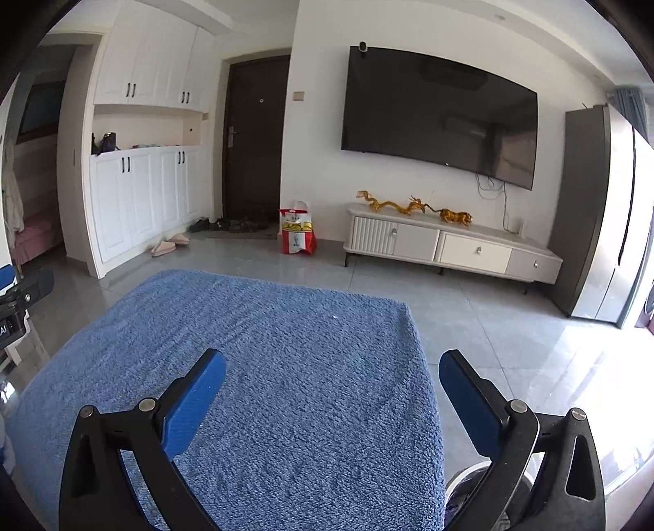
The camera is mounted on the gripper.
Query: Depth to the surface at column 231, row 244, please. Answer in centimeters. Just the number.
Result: 205.9
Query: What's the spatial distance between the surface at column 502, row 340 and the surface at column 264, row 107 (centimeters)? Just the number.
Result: 288.5
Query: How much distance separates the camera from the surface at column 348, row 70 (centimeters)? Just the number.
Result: 136.1
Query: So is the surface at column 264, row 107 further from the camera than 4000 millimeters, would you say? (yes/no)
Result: no
